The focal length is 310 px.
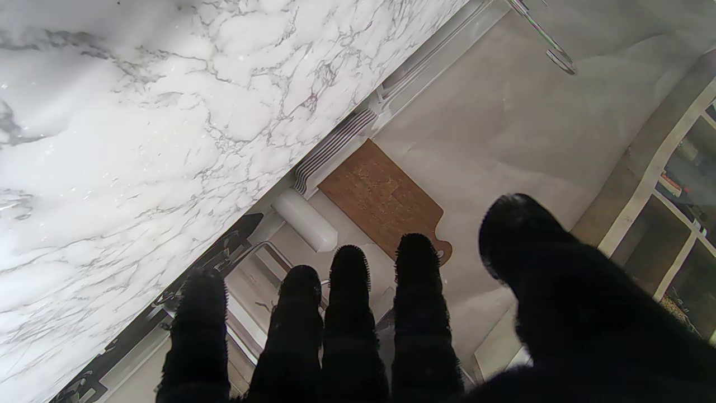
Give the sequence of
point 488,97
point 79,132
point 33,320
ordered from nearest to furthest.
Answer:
point 79,132 → point 33,320 → point 488,97

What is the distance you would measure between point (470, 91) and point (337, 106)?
36.7 centimetres

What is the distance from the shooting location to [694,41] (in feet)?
2.530

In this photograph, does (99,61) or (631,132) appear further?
(631,132)

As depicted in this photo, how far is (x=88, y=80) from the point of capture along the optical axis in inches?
5.88

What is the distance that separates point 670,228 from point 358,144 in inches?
29.56

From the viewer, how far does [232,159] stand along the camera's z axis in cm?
36.1

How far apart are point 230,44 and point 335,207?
48.1 centimetres

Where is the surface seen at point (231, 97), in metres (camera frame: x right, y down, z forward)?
(-0.102, -0.093, 0.263)

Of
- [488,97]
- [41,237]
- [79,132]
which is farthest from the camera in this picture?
[488,97]

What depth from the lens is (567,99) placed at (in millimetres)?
733

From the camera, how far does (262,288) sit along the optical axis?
2.118 feet

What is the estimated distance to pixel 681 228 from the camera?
0.696m

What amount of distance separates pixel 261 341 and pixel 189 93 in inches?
21.63

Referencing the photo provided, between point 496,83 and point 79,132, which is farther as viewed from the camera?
point 496,83

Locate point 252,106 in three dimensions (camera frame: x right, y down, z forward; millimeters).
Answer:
(-97, -98, 304)

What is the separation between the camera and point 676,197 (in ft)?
2.372

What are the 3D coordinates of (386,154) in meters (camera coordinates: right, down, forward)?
(0.083, -0.115, 0.697)

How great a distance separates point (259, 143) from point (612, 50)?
912 mm

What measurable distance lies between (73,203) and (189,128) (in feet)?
0.307

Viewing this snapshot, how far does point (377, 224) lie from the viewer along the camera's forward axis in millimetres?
674

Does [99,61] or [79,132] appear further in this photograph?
[79,132]

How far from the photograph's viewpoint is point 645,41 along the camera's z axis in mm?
763
